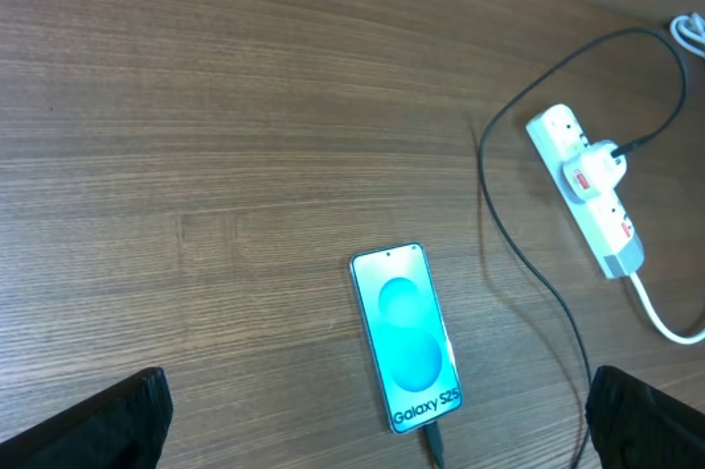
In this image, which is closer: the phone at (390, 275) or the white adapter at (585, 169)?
The phone is closest.
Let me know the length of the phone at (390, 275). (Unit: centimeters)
Around 14.5 centimeters long.
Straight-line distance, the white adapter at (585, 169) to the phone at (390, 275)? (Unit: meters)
roughly 0.239 meters
